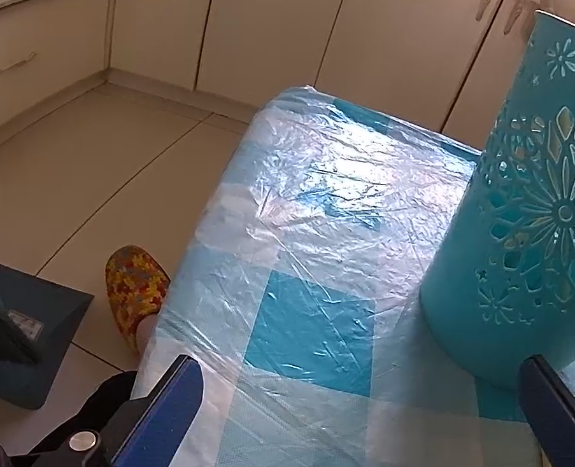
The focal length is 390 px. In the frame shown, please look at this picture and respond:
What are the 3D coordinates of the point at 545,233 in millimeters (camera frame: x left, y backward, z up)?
(-92, -119, 1)

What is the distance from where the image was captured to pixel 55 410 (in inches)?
18.90

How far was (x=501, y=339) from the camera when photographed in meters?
0.150

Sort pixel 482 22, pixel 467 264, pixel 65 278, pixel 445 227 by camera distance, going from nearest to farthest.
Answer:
pixel 467 264, pixel 445 227, pixel 65 278, pixel 482 22

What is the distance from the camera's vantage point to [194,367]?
11.5 cm

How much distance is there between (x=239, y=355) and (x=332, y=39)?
3.177ft

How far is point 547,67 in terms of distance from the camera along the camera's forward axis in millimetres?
106

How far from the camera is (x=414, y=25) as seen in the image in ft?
2.770

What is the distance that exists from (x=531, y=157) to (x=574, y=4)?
2.666ft

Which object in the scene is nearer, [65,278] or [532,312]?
[532,312]

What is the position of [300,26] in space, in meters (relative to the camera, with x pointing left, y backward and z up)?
(-0.016, -0.942, 0.549)

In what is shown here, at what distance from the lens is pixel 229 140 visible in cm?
111.4

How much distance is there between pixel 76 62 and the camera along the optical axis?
1.034 meters

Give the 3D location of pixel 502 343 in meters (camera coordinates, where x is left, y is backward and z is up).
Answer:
(-0.095, -0.151, -0.050)

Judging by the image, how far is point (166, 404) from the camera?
0.311 ft

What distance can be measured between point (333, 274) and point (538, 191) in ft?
0.372

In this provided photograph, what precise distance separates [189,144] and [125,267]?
56.8 centimetres

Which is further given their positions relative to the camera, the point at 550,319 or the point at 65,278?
the point at 65,278

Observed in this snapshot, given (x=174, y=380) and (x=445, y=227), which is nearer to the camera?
(x=174, y=380)

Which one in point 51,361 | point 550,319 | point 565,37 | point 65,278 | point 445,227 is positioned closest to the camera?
point 565,37

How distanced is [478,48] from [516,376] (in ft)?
3.030

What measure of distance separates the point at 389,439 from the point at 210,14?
1.139 m

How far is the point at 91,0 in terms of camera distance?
0.927m
